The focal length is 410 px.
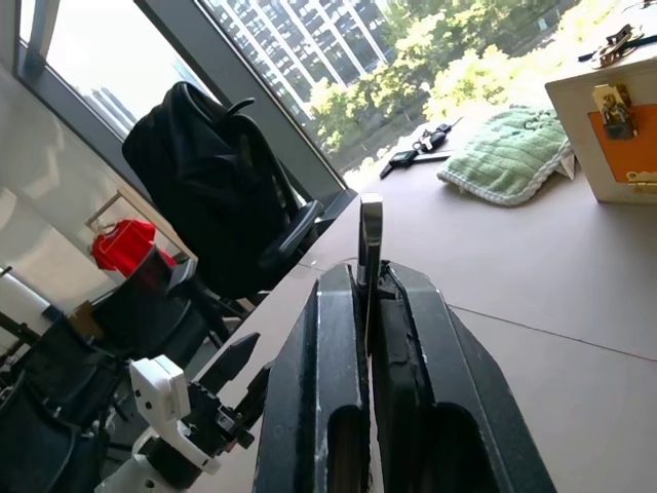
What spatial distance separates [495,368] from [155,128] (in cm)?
98.2

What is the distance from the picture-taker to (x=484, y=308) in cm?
37.5

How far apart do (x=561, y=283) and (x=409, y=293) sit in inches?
12.54

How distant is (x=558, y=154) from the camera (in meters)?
0.422

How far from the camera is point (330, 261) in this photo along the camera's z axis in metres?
0.686

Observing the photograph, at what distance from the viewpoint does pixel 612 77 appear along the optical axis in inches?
10.70

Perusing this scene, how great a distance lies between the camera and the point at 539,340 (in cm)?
31.4

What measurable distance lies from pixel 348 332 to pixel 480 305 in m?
0.344

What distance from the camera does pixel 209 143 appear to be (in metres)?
0.895

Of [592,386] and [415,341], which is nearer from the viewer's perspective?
[415,341]

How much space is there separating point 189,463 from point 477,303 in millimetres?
282

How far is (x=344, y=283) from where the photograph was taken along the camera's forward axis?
0.273 ft

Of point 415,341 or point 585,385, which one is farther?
point 585,385

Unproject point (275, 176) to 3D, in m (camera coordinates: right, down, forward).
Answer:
(-0.110, -0.169, 0.934)

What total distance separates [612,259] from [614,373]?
0.343 feet

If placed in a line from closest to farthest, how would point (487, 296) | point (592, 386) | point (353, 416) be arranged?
point (353, 416) → point (592, 386) → point (487, 296)

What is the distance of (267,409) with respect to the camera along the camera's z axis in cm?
6.2

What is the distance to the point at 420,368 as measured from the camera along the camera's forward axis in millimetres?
64

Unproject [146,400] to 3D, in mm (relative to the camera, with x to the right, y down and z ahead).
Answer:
(-133, 112, 306)

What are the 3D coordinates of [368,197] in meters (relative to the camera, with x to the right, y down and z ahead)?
(0.009, -0.010, 0.081)

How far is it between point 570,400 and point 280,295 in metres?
0.532

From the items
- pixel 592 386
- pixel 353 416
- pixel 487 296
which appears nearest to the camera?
pixel 353 416

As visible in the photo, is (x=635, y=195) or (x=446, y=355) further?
(x=635, y=195)
